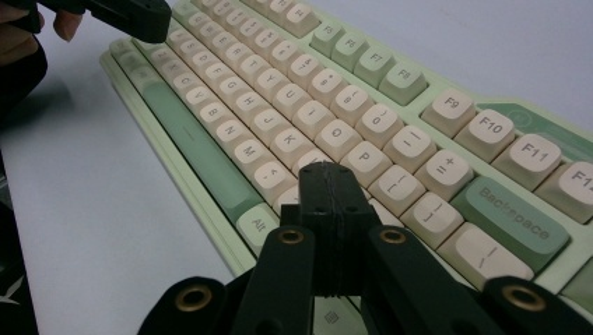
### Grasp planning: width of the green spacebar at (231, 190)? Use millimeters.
18 millimeters

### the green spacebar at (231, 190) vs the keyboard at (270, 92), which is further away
the keyboard

